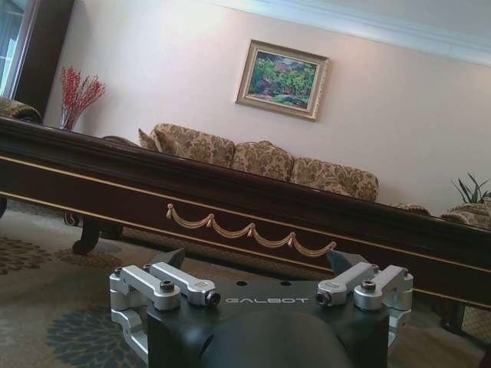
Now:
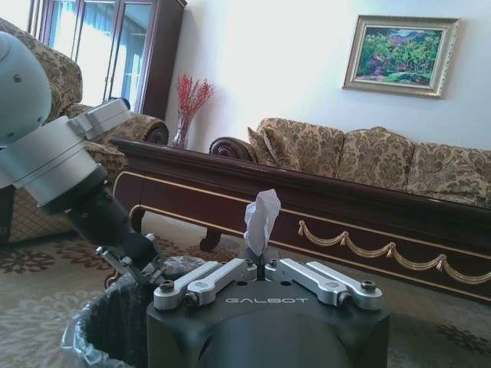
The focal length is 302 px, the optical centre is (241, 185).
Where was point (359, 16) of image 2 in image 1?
[251, 40]
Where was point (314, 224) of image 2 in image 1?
[182, 207]
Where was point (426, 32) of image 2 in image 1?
[305, 64]
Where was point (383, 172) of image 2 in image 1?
hidden
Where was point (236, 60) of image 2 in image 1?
[132, 63]
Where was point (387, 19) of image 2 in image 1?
[275, 47]
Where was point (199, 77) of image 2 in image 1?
[89, 74]
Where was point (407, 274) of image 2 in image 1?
[265, 252]
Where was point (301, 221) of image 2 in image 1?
[169, 205]
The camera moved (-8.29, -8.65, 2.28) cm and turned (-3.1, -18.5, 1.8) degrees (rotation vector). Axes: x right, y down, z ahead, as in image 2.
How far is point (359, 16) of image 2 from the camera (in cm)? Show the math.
Match in image 1: (251, 40)
Lens distortion: small
Corrected for the turn = (251, 40) rotated by (3.1, 18.5, -1.8) degrees = (350, 7)
Disparity in x = 350 - 359 = -9 px, too small to triangulate
Depth by eye ≈ 267.3 cm
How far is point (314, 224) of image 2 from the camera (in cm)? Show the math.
Match in image 1: (182, 207)
Lens distortion: small
Corrected for the turn = (182, 207) rotated by (3.1, 18.5, -1.8) degrees = (281, 191)
Disparity in x = 281 - 314 = -33 px
Pixels from centre = 281 - 241 = 40 px
Depth = (focal length · move right - pixels from centre · move ahead) / disparity = (302 · (-8.29) - 40 · 2.28) / (-33) = (-2503.58 - 91.2) / (-33) = -2594.78 / (-33) = 78.6 cm
